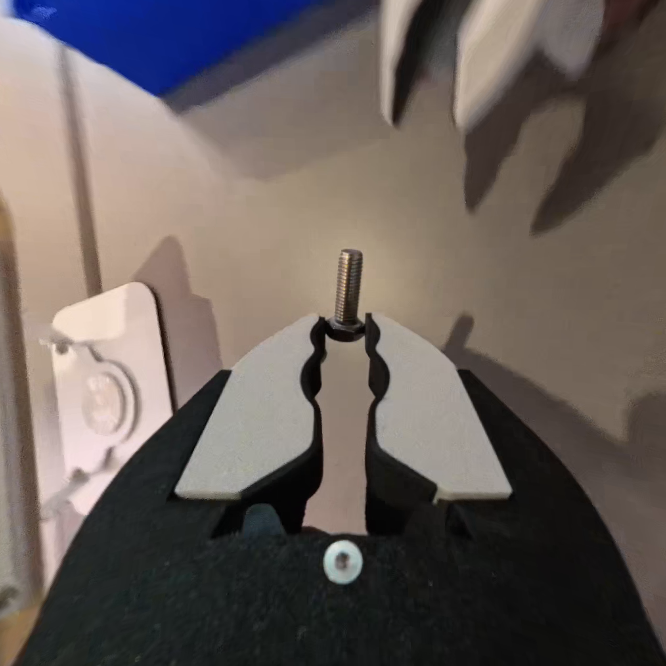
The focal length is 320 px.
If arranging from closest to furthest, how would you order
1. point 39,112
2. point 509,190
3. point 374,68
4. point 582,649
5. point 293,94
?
point 582,649 → point 509,190 → point 374,68 → point 293,94 → point 39,112

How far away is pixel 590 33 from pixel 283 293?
0.215m

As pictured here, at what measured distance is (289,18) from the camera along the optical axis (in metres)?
0.260

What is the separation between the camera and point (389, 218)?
228mm

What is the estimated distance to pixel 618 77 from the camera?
174 millimetres

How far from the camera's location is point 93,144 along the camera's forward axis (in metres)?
0.358

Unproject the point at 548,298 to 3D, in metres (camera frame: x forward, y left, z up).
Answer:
(0.188, -0.131, 0.021)

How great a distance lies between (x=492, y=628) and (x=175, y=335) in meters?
0.320

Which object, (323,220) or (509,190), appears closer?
(509,190)

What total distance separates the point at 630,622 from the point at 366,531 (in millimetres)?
215

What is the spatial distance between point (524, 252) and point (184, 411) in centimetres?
20.4

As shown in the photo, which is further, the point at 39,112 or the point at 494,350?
the point at 39,112

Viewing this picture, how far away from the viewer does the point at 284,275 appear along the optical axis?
0.862 feet

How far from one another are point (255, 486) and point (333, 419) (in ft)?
0.603

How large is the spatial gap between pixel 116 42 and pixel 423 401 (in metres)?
0.351

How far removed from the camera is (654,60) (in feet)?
0.550

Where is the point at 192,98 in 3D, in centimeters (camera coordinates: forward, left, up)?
(30.2, 12.7, 21.2)

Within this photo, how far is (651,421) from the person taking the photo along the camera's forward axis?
16.6 cm

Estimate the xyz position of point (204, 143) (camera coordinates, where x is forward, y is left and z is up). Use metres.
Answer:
(0.297, 0.114, 0.170)

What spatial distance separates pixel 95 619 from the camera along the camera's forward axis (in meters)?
0.047

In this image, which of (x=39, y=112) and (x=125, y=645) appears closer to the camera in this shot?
(x=125, y=645)

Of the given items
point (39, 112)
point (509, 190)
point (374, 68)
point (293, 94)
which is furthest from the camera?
point (39, 112)

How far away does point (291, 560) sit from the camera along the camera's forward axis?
0.049 m
